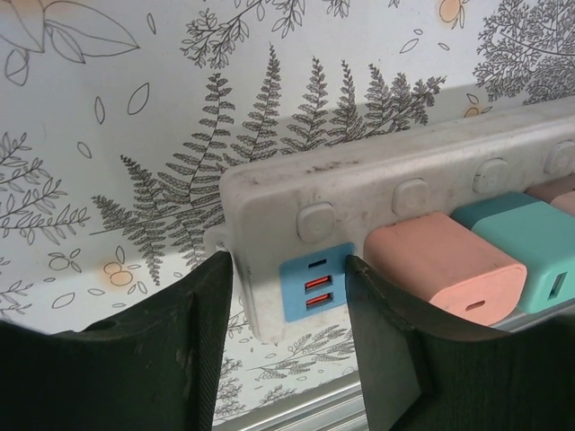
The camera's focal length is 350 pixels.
Operator: Which half of the picture would contain the teal plug, left or right, after a flip that keeps the top and bottom edges where they are?
Robot: left
Operator: Sweeping your eyes across from the right edge, would the pink charger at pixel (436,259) be seen before or after the midpoint?
Robot: before
